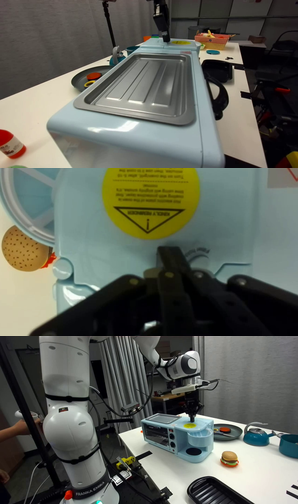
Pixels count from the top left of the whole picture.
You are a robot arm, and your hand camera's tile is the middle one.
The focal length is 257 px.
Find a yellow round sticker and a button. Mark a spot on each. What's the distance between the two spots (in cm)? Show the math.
Yellow round sticker: at (150, 190), depth ≈ 17.3 cm
Button: at (199, 262), depth ≈ 17.3 cm
Offset in the image plane ≈ 5.9 cm
Depth offset = 17.3 − 17.3 = 0.0 cm
Straight-line distance = √(offset in the image plane² + depth offset²) = √(5.9² + 0.0²) = 5.9 cm
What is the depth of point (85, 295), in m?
0.187
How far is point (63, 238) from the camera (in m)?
0.184
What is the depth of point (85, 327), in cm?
9.2
